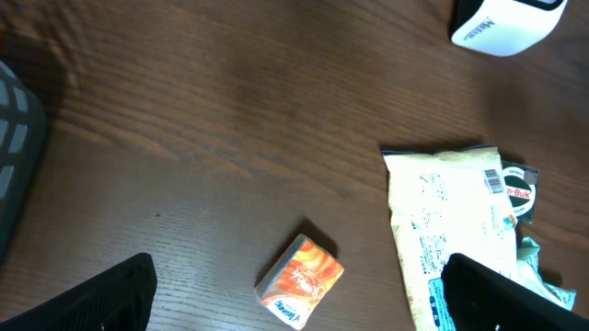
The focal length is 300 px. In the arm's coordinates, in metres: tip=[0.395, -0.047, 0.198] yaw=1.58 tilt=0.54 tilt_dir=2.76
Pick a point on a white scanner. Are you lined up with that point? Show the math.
White scanner: at (502, 26)
Where the gripper would land: (249, 207)
Error right in the picture ≈ 0.247 m
Error up in the picture ≈ 0.187 m
Picture right, in the arm's axes = (cos(yaw), sin(yaw)) = (cos(1.58), sin(1.58)) = (-0.009, 1.000)
Picture up, in the arm's axes = (-sin(yaw), cos(yaw)) = (-1.000, -0.009)
Move = error right × picture right + error up × picture up = 0.247 × (-0.009, 1.000) + 0.187 × (-1.000, -0.009) = (-0.189, 0.245) m
Target = tip + move = (0.395, -0.047) + (-0.189, 0.245) = (0.206, 0.198) m
Distance to move = √((-0.189)² + 0.245²) = 0.309 m
Lined up (within 0.02 m)? 0.309 ≥ 0.02, so no
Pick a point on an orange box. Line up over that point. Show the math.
Orange box: at (306, 271)
Where the gripper would land: (249, 207)
Error right in the picture ≈ 0.051 m
Error up in the picture ≈ -0.056 m
Picture right, in the arm's axes = (cos(yaw), sin(yaw)) = (cos(1.58), sin(1.58)) = (-0.009, 1.000)
Picture up, in the arm's axes = (-sin(yaw), cos(yaw)) = (-1.000, -0.009)
Move = error right × picture right + error up × picture up = 0.051 × (-0.009, 1.000) + (-0.056) × (-1.000, -0.009) = (0.056, 0.052) m
Target = tip + move = (0.395, -0.047) + (0.056, 0.052) = (0.451, 0.005) m
Distance to move = √(0.056² + 0.052²) = 0.076 m
Lined up before the move (within 0.02 m)? 0.076 ≥ 0.02, so no
